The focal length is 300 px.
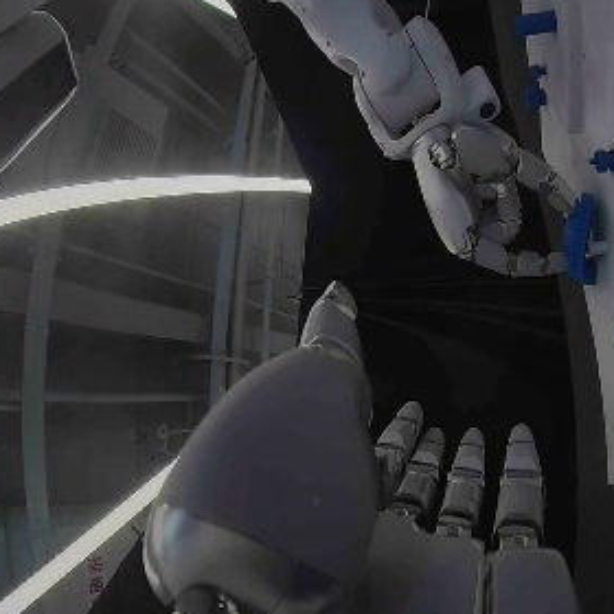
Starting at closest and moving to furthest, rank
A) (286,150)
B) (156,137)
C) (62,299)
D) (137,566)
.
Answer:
(137,566), (62,299), (156,137), (286,150)

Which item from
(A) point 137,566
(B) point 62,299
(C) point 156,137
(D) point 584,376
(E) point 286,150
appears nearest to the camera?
(D) point 584,376

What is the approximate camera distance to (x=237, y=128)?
258.1 centimetres

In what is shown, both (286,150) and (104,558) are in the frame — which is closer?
(104,558)

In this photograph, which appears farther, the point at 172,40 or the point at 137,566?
the point at 172,40

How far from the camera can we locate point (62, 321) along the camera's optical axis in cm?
150.6

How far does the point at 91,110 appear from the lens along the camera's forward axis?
5.488 feet

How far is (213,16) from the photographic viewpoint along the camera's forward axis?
2.233 meters

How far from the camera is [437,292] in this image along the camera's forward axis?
1.028 metres

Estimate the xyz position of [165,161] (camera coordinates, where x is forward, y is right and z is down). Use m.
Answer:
(2.139, -1.118, -0.928)

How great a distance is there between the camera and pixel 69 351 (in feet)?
5.355

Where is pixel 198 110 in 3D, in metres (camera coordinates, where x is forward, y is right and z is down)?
(2.311, -0.943, -1.357)

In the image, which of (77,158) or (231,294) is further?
(231,294)

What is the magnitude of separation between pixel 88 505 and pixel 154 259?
1.566m

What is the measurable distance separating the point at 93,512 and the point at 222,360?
1398mm

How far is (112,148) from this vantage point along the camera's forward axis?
1815mm

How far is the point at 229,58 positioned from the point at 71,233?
6.370ft

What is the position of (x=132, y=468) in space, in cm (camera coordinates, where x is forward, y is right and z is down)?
(197.3, -137.0, 97.2)

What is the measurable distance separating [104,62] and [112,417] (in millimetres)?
2126

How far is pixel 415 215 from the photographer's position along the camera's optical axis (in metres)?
1.225

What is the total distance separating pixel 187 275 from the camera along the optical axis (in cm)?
229.7

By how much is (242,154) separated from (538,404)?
2.667 m

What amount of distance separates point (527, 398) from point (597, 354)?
58.7cm
